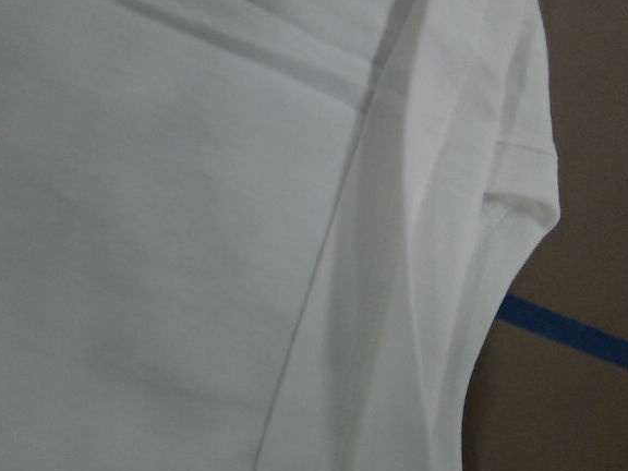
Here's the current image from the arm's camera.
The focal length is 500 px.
the point at (385,41) camera depth	18 cm.
est. distance the shirt @ (194,254) to the point at (397,389)	7 cm.
measured depth of the shirt @ (194,254)	15 cm.
the point at (301,240) depth value	16 cm.
line length the point at (476,394) to the point at (193,106)	13 cm.
the point at (193,106) z distance from camera	15 cm.
less depth (the point at (498,144) vs the point at (397,389))	The point at (397,389).
the point at (385,41) ↔ the point at (301,240) distance	8 cm.
